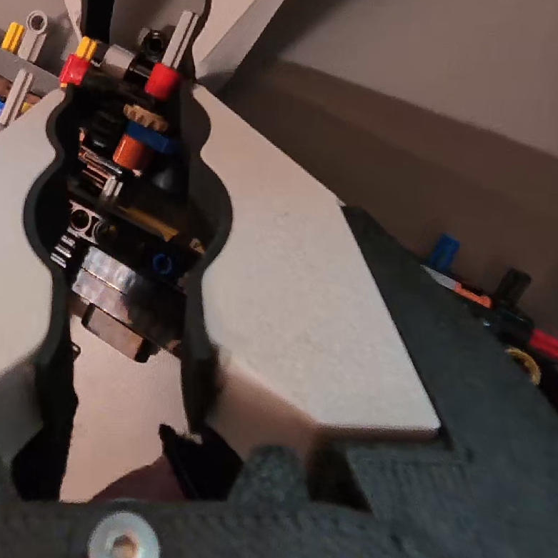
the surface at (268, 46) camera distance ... 16.0 centimeters
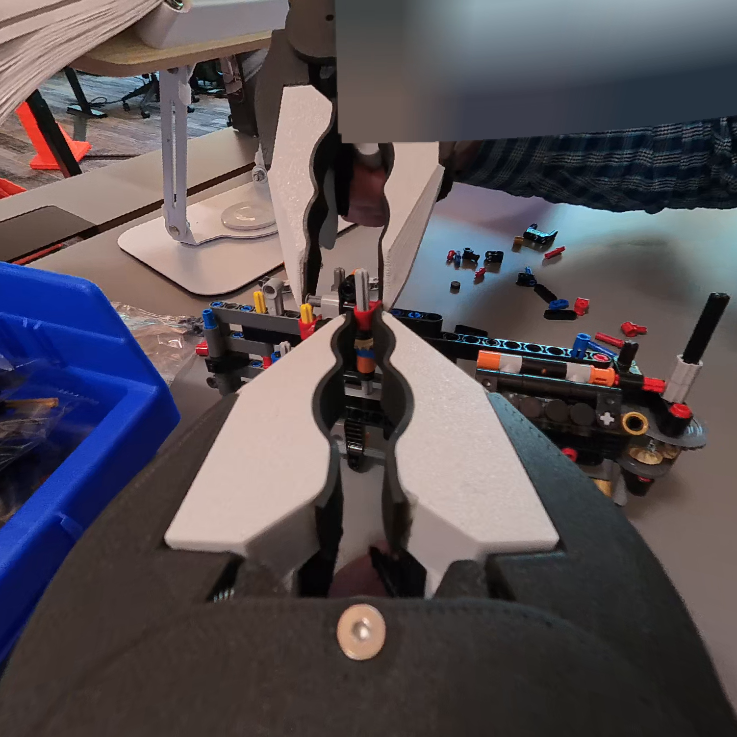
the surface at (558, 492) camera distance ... 7.2 centimeters
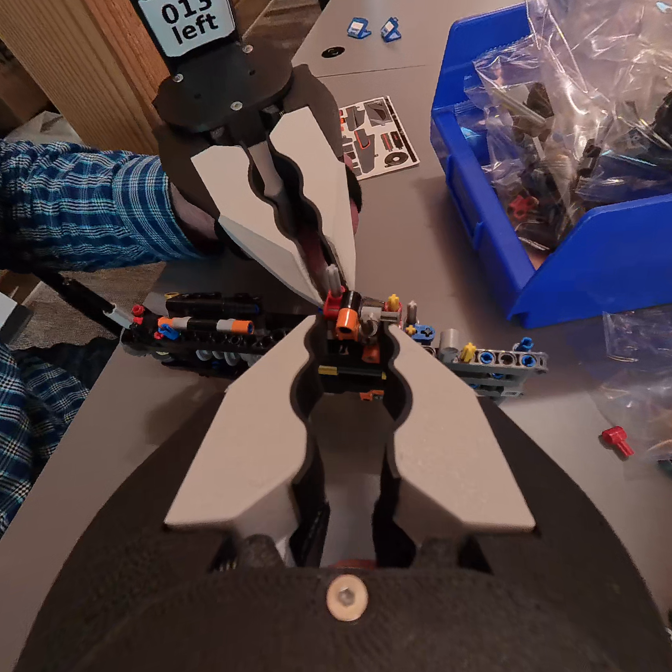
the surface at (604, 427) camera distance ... 18.3 centimeters
